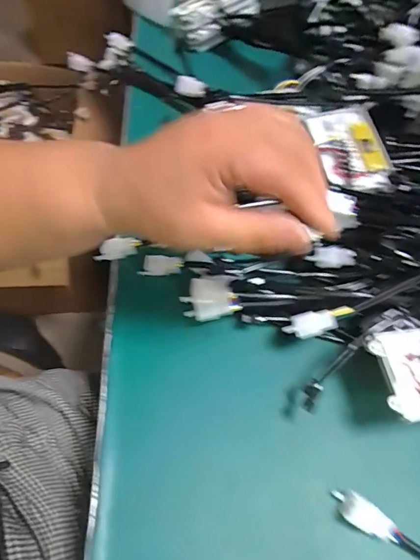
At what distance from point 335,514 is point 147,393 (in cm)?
16.3

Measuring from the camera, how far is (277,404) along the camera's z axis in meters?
0.307

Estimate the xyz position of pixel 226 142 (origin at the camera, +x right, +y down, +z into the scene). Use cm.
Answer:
(0.8, -6.9, 19.1)

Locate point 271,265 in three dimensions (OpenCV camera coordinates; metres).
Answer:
(0.055, -0.013, 0.342)

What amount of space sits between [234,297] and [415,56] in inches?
13.37

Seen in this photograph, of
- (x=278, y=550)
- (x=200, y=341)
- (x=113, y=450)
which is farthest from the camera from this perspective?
(x=200, y=341)

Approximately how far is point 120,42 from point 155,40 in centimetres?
5.6

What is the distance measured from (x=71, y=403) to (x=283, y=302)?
261 mm

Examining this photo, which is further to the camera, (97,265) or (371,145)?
(97,265)

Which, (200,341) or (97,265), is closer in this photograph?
(200,341)

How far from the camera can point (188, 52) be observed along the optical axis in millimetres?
574

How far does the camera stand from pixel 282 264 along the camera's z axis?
0.343 meters

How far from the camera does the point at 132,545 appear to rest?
0.268 m

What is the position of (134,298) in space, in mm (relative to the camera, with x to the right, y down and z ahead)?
(-70, 17, 354)

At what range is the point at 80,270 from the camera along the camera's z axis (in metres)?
1.073

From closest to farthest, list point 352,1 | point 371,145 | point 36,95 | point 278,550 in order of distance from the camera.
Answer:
1. point 278,550
2. point 371,145
3. point 352,1
4. point 36,95

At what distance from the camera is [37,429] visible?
0.387 metres

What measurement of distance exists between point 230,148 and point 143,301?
0.643ft

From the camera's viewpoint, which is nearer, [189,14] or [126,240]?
[126,240]

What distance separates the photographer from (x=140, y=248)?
0.362 meters

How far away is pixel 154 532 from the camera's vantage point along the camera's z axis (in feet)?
0.893

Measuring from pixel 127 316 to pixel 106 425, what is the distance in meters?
0.096

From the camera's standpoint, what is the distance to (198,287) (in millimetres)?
307
